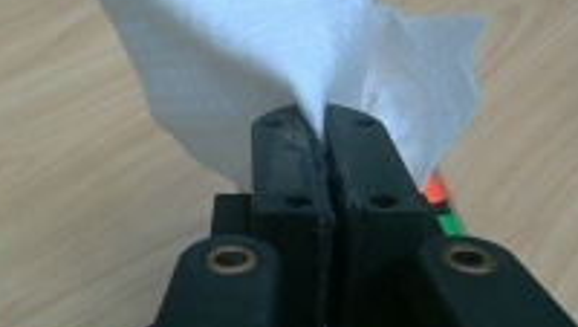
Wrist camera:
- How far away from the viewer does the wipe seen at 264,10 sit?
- About 11.2 cm from the camera.
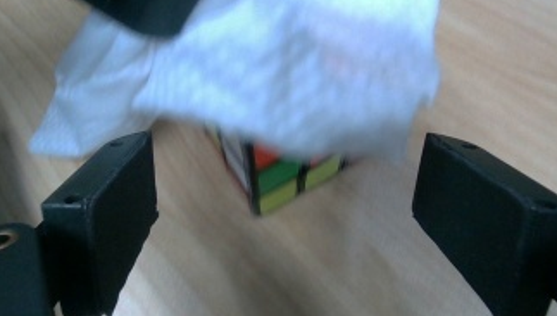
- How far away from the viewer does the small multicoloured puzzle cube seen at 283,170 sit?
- About 12.4 cm from the camera.
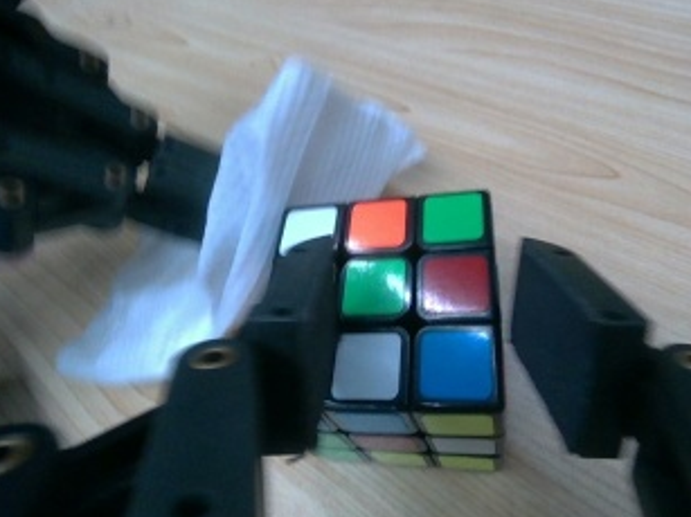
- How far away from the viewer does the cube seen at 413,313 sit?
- About 9.0 cm from the camera.
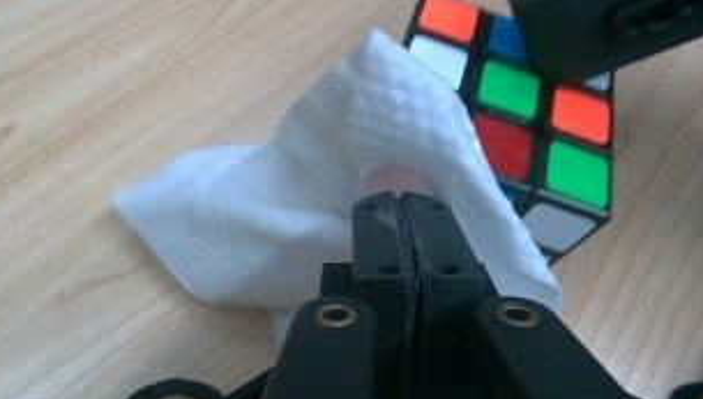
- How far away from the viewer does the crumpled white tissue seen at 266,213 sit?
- About 10.8 cm from the camera.
